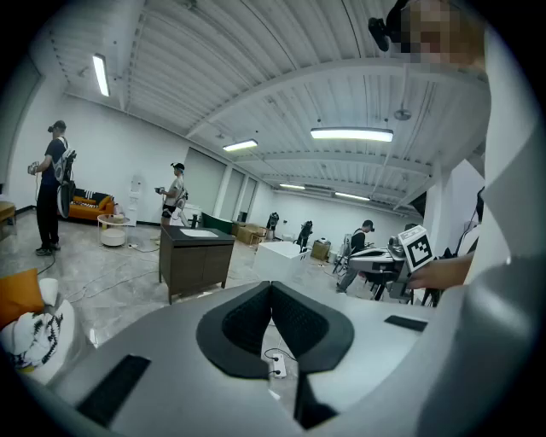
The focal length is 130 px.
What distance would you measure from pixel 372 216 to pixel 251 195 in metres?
5.082

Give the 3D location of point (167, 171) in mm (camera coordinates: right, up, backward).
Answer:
(-2860, 1298, -2867)

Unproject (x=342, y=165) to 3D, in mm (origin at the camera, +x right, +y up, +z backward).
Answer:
(1842, 1397, -2947)

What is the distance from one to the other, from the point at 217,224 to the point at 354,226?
16.341 feet

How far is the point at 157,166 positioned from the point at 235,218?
3389 millimetres

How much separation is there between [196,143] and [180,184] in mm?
2248

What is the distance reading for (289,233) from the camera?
225.49 inches

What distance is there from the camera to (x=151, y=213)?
8.996 ft

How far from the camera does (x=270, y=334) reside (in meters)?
1.047

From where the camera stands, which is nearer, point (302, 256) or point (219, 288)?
point (219, 288)

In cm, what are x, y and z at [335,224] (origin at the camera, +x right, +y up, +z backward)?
(260.6, -20.8, -489.5)

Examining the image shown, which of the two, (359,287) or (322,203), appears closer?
(359,287)

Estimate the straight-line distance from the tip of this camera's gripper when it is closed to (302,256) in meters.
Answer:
2.712

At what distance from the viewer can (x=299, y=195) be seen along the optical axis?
5822 mm

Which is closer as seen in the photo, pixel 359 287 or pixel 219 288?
pixel 219 288

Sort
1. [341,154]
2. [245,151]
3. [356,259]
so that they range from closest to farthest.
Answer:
[356,259], [341,154], [245,151]

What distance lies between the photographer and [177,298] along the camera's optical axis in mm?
1106

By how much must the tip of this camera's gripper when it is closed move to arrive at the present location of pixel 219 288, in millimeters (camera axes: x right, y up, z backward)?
(-712, -902, -1449)

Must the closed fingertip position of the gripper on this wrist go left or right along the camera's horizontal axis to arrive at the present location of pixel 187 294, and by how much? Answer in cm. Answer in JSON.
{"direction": "left", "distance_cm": 100.4}

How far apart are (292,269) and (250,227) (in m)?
2.626

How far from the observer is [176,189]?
1951 mm

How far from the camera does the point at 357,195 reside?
3901 millimetres

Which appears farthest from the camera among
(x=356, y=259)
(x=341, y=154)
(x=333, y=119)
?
(x=341, y=154)

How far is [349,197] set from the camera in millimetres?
4615

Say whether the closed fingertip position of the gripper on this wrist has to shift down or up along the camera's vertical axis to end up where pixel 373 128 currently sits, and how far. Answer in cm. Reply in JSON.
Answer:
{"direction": "up", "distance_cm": 122.3}

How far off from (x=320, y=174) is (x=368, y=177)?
1517 mm

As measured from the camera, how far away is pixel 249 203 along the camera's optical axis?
18.484 ft
